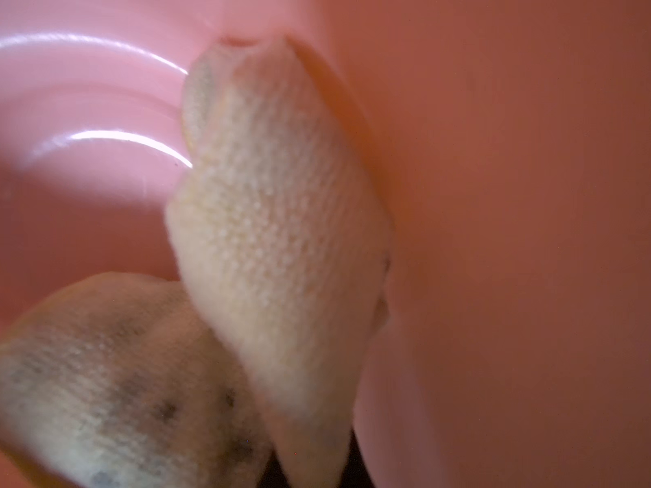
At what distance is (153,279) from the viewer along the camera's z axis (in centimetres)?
8.9

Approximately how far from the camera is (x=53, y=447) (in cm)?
6.8

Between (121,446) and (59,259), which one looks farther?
(59,259)

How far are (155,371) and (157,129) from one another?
0.223 ft

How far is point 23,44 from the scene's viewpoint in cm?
6.7

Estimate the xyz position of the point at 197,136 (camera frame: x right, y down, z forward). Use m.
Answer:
(-0.033, -0.026, 0.068)

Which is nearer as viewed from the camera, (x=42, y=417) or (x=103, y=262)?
(x=42, y=417)

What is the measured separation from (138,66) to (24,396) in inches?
3.49

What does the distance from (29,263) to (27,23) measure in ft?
0.221

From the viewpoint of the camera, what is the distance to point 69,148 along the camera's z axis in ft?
0.263

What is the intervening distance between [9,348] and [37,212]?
3.9 centimetres

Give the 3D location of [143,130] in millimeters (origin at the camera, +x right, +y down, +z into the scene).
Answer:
(-57, -33, 82)

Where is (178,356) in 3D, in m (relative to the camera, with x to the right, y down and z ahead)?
(-0.044, 0.031, 0.080)

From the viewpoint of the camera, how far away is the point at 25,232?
85mm

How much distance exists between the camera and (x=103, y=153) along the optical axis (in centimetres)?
8.2

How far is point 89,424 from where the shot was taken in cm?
6.8

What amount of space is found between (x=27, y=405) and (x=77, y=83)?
8.3 centimetres

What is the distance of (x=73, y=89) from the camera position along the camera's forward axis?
0.075 meters

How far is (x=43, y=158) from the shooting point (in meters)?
0.080

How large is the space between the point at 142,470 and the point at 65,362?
3.4 cm

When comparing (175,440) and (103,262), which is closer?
(175,440)
